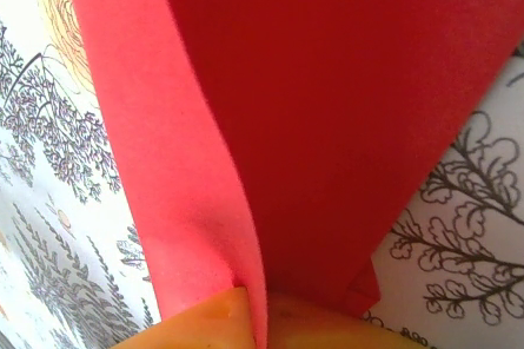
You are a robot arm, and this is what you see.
The displacement from the fingertips to the folded red paper at x=345, y=28 in the end-effector frame is 8 millimeters right, 61 millimeters up and 21 millimeters back.
